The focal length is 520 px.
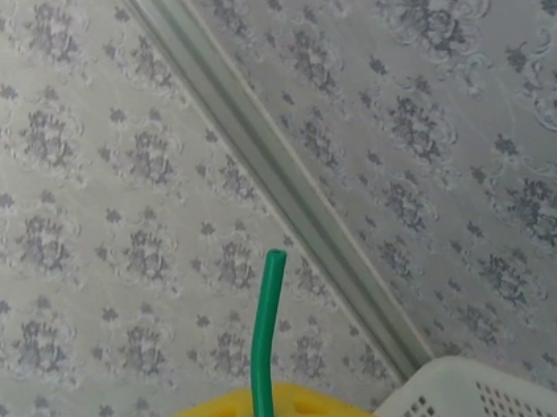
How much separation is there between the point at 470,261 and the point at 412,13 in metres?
0.195

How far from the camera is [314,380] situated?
21.27 inches

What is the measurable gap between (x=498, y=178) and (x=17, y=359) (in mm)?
388

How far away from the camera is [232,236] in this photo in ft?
1.621

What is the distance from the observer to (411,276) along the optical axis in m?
0.472

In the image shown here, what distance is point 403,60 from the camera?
294 millimetres

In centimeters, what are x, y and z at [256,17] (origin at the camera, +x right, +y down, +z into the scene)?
(-1.6, -13.7, 37.2)

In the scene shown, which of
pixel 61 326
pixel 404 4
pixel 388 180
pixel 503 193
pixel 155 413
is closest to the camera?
pixel 404 4

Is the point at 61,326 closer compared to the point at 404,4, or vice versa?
the point at 404,4

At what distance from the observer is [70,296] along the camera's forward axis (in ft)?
1.414

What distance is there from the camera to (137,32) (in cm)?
44.9

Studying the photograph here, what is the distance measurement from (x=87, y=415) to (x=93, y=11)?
1.144 ft

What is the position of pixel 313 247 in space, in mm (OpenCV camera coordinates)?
(34, 39, 516)

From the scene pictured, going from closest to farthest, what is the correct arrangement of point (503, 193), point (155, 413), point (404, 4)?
point (404, 4), point (503, 193), point (155, 413)

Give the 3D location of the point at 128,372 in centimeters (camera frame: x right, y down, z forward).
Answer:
(-13.5, 14.8, 45.5)

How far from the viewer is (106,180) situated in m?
0.441

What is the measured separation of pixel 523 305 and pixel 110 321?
33.2cm

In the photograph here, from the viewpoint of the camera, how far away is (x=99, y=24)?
43.5 cm

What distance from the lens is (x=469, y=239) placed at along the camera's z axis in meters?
0.365

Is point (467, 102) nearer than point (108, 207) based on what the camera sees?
Yes

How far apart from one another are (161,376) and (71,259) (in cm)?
13.6

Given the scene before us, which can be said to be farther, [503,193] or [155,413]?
[155,413]

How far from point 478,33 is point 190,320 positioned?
34.6 centimetres
